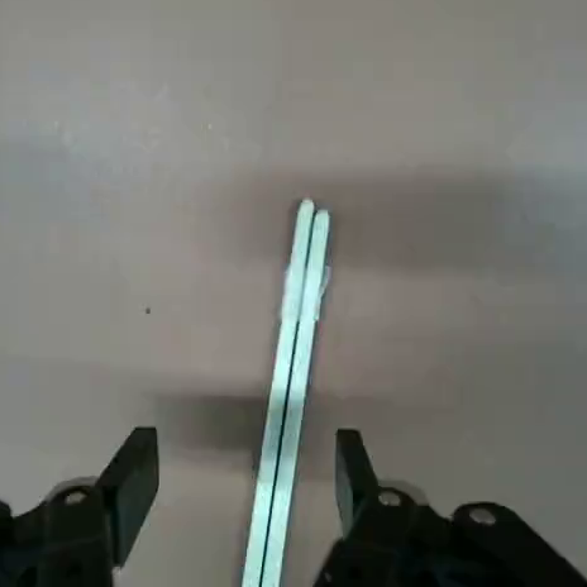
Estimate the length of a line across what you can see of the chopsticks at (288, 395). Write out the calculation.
Real span ~ 1.4 cm
Edge pixels: (268, 392), (306, 398)
Apparent span = sqrt((306 - 268)**2 + (398 - 392)**2) = 38 px
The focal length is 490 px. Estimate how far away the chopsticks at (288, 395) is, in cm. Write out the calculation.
Depth = focal length * real span / apparent span = 490 * 1.4 / 38 = 18.1 cm
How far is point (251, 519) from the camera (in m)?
0.191
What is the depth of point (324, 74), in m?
0.158
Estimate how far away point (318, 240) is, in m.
0.167
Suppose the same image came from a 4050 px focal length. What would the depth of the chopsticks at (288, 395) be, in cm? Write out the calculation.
Depth = focal length * real span / apparent span = 4050 * 1.4 / 38 = 149.2 cm
